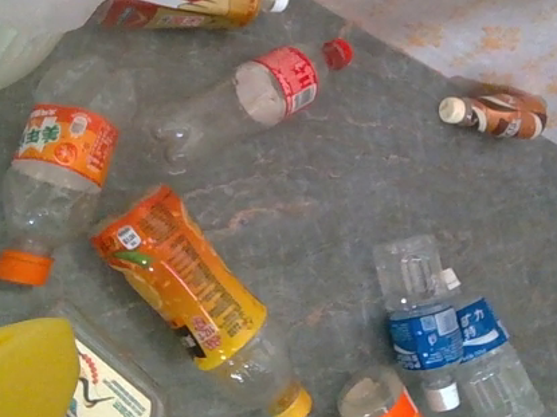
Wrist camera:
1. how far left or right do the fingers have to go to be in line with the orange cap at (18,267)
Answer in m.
0.193 metres to the left
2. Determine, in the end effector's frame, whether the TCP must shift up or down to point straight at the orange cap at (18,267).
down
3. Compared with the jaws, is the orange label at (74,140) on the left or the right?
left
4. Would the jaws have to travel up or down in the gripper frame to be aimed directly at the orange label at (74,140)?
down
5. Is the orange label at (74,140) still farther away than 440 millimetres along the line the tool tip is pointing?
nope
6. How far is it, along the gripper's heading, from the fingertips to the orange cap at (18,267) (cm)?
18.2 centimetres
